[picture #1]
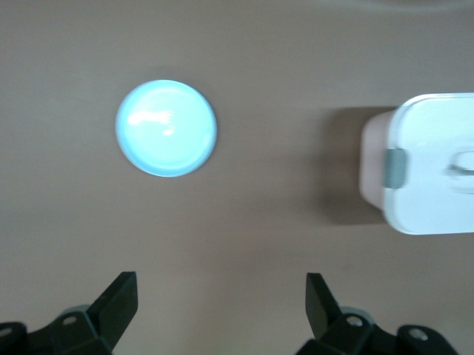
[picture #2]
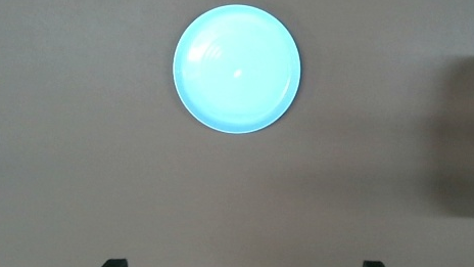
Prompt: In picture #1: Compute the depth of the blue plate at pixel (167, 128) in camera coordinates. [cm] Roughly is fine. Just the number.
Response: 57

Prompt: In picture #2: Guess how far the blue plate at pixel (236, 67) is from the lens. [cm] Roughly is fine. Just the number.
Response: 59

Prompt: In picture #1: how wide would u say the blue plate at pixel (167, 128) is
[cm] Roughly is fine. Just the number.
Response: 20

